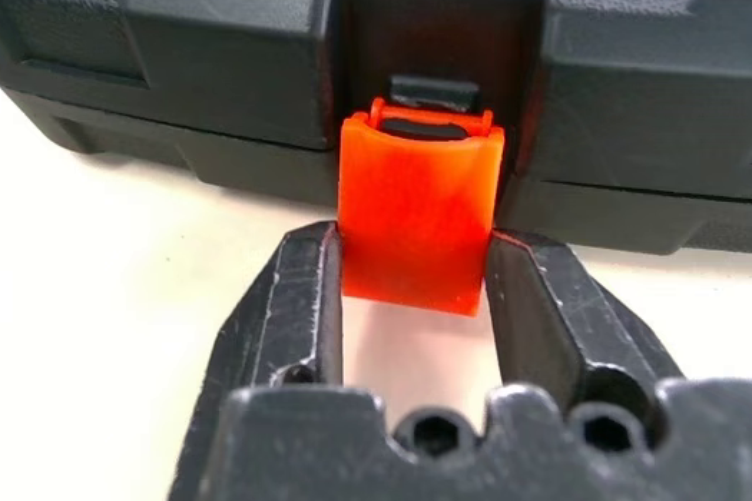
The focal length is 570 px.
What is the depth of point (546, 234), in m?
0.123
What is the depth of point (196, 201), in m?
0.154
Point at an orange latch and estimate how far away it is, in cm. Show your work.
Location: (418, 215)
Edges: (399, 303), (426, 110)
Size in the image = sqrt((426 - 399)**2 + (303 - 110)**2) = 195 px
Physical size ~ 3.7 cm
Distance = focal length * physical size / size in the image = 570 * 3.7 / 195 = 10.8 cm
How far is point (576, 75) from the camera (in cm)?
9.1
